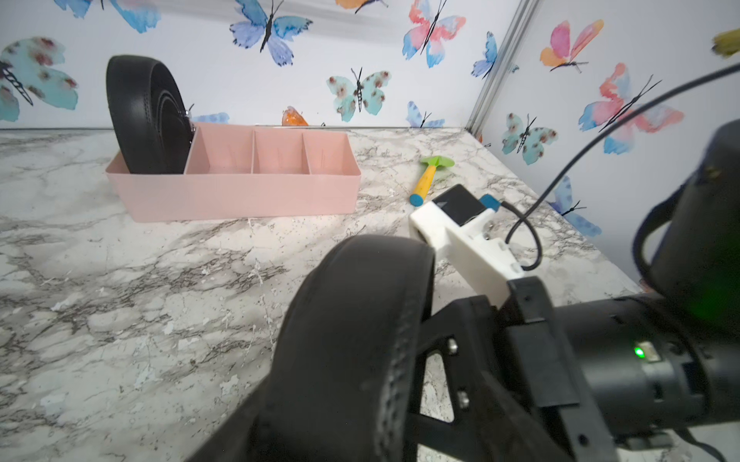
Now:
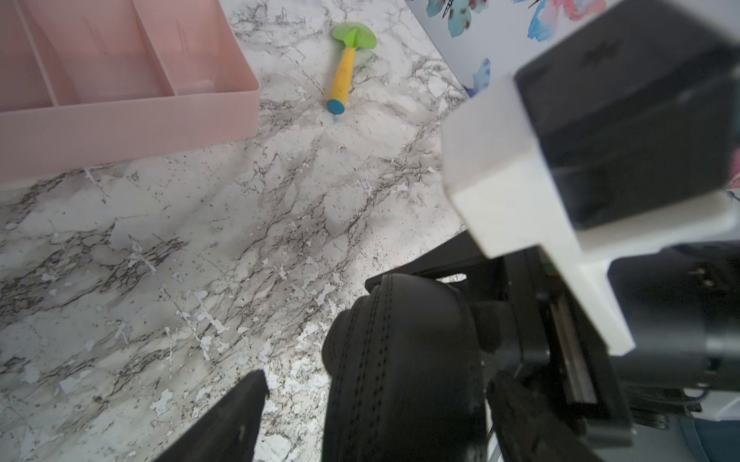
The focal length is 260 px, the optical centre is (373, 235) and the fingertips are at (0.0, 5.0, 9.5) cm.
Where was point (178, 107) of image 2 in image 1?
[310, 183]
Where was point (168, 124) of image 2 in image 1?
[301, 192]
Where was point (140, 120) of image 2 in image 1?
[287, 187]
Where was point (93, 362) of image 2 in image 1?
[202, 334]
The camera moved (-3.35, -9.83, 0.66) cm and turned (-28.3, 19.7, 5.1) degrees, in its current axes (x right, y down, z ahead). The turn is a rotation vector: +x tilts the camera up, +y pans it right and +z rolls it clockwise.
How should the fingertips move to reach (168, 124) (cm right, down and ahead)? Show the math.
Same point in image 1: (301, 192)
Lens distortion: small
Corrected for the turn = (301, 192) rotated by (28.3, -19.7, -5.1) degrees = (135, 20)
Parallax in y = 20 − 124 = -104 px
Pixels from centre = 20 − 235 = -215 px
Depth = (focal length × move down − pixels from centre × move ahead) / parallax = (260 × (-9.83) − (-215) × 0.66) / (-104) = (-2555.8 − (-141.9)) / (-104) = -2413.9 / (-104) = 23.2 cm
Right of the camera ≈ -18.4 cm
Down from the camera ≈ -9.4 cm
From the fingertips = (right, down, depth) − fingertips = (-18.4, -9.4, 23.2) − (0.0, 5.0, 9.5) = (-18.4, -14.4, 13.7) cm
Between the fingers? no
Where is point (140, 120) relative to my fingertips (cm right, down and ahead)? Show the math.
Same point in image 1: (287, 187)
Lens distortion: small
Corrected for the turn = (287, 187) rotated by (28.3, -19.7, -5.1) degrees = (105, 8)
Parallax in y = 8 − 120 = -112 px
Pixels from centre = 8 − 235 = -227 px
Depth = (focal length × move down − pixels from centre × move ahead) / parallax = (260 × (-9.83) − (-227) × 0.66) / (-112) = (-2555.8 − (-149.82)) / (-112) = -2405.98 / (-112) = 21.5 cm
Right of the camera ≈ -19.4 cm
Down from the camera ≈ -9.0 cm
From the fingertips = (right, down, depth) − fingertips = (-19.4, -9.0, 21.5) − (0.0, 5.0, 9.5) = (-19.4, -14.0, 12.0) cm
Between the fingers? no
